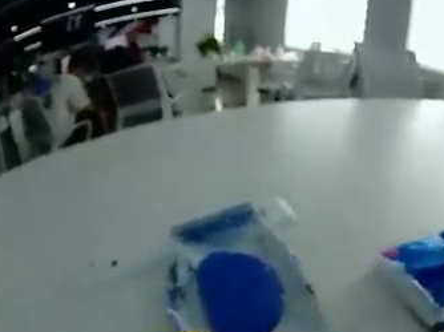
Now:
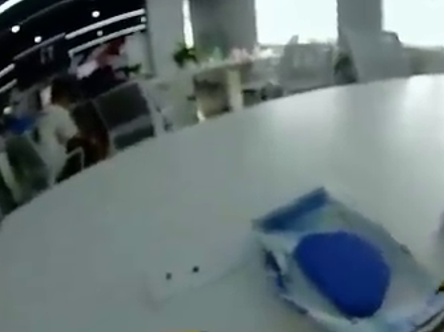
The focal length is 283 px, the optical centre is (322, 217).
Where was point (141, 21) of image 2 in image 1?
[175, 5]
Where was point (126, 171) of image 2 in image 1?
[105, 155]
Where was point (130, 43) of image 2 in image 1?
[163, 24]
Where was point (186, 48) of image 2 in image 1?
[214, 38]
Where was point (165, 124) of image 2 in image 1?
[173, 111]
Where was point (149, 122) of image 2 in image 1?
[159, 107]
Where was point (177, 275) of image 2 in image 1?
[98, 266]
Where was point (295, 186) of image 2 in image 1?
[239, 198]
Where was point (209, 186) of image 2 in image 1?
[163, 184]
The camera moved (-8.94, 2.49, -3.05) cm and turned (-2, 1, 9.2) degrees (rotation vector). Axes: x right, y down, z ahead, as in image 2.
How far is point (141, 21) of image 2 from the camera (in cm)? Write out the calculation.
In image 1: (175, 5)
Lens distortion: too large to triangulate
Depth by eye: about 357.5 cm
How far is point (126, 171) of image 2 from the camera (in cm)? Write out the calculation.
In image 1: (105, 155)
Lens distortion: too large to triangulate
Depth by eye: about 51.4 cm
